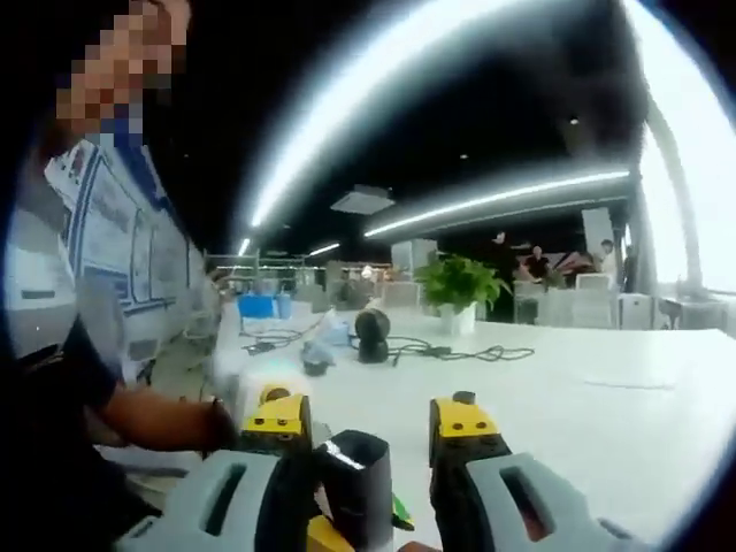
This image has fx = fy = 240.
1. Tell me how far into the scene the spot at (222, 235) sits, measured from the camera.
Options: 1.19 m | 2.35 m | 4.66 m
4.66 m
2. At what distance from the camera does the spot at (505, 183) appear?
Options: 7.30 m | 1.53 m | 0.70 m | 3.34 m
3.34 m
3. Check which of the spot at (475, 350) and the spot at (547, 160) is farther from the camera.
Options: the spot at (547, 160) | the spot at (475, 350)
the spot at (547, 160)
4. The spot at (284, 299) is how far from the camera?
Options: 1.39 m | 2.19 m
1.39 m
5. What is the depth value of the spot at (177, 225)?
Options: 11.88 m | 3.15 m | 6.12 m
3.15 m
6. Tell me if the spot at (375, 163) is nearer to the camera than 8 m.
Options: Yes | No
Yes
